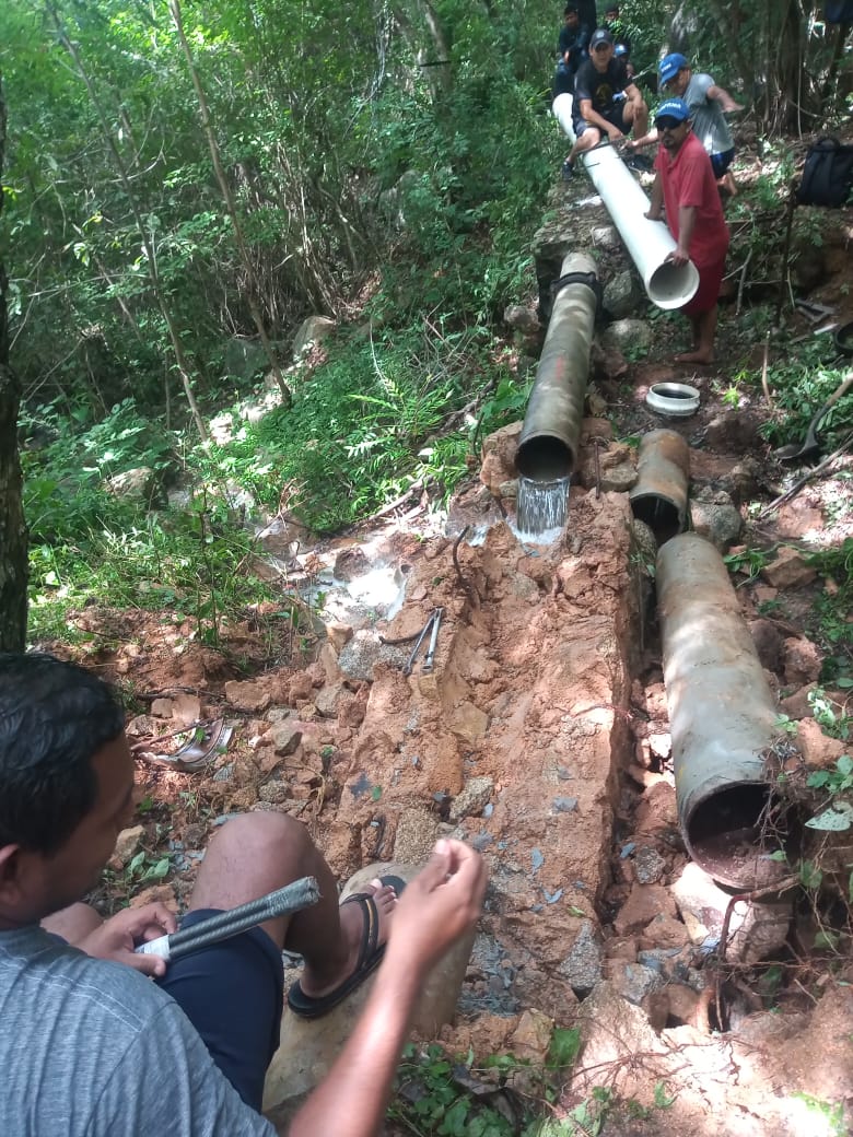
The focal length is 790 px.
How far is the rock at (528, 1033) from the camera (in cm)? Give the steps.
Edge pixels: (538, 1010), (522, 1060)
Physical size ~ 13.2 cm
Size in the image = sqrt((538 - 522)**2 + (1060 - 1010)**2) = 52 px
Distance = focal length * physical size / size in the image = 790 * 13.2 / 52 = 200.5 cm
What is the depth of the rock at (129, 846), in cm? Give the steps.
Edge pixels: (136, 825), (118, 869)
Physical size ~ 20.0 cm
Size in the image = sqrt((136 - 118)**2 + (869 - 825)**2) = 48 px
Distance = focal length * physical size / size in the image = 790 * 20.0 / 48 = 329.2 cm
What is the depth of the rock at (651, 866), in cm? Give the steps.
Edge pixels: (649, 847), (649, 884)
Physical size ~ 13.1 cm
Size in the image = 884 - 847 = 37 px
Distance = focal length * physical size / size in the image = 790 * 13.1 / 37 = 279.7 cm
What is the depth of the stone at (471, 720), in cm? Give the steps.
Edge pixels: (452, 711), (485, 734)
Physical size ~ 17.3 cm
Size in the image = sqrt((485 - 452)**2 + (734 - 711)**2) = 40 px
Distance = focal length * physical size / size in the image = 790 * 17.3 / 40 = 341.7 cm
